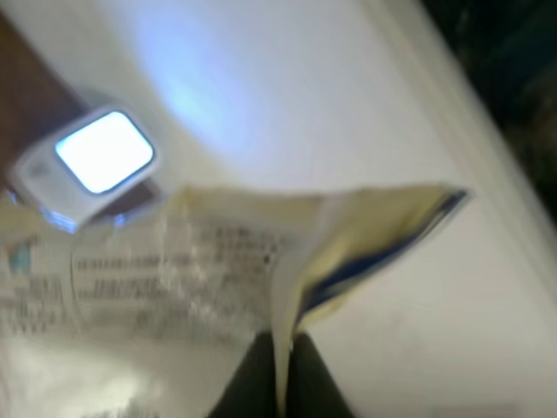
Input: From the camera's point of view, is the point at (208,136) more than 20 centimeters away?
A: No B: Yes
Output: B
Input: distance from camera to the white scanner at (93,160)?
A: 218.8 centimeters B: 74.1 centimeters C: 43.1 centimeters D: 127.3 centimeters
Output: C
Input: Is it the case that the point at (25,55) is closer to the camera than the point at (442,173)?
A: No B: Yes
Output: A
